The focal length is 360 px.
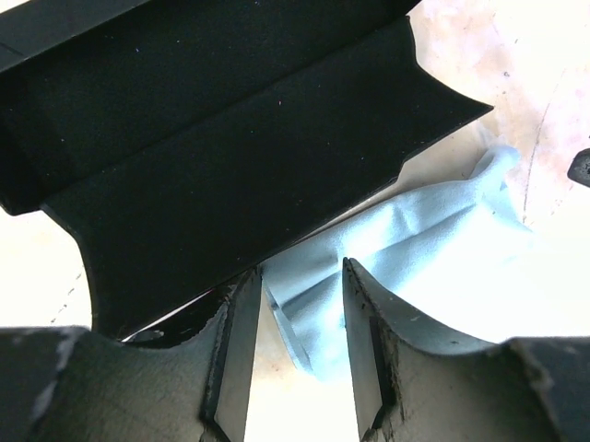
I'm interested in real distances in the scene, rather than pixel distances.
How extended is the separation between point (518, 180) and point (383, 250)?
0.085 metres

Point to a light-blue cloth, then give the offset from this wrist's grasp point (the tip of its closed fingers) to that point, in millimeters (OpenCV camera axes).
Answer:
[406,239], offset (46, -11, 9)

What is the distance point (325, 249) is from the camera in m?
0.156

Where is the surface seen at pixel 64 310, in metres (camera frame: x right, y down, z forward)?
(-0.090, 0.034, 0.137)

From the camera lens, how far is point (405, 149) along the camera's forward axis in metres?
0.135

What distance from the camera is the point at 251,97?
0.142 m

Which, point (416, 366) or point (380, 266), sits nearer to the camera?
point (416, 366)

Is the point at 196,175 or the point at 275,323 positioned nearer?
the point at 196,175

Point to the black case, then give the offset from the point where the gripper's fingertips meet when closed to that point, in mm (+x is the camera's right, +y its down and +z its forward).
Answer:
(231, 157), offset (-27, -44, -12)

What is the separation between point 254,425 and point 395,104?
0.153m

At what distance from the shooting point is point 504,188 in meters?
0.179

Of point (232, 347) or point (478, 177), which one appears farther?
point (478, 177)

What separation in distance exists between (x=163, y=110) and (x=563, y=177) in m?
0.200

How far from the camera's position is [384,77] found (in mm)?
153

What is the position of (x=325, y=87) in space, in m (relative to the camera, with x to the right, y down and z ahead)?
(0.011, -0.055, 0.147)

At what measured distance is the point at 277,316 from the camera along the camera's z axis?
6.22 inches

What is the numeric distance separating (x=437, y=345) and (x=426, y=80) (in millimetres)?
127

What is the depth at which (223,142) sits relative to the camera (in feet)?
0.455

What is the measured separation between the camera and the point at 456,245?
0.155m
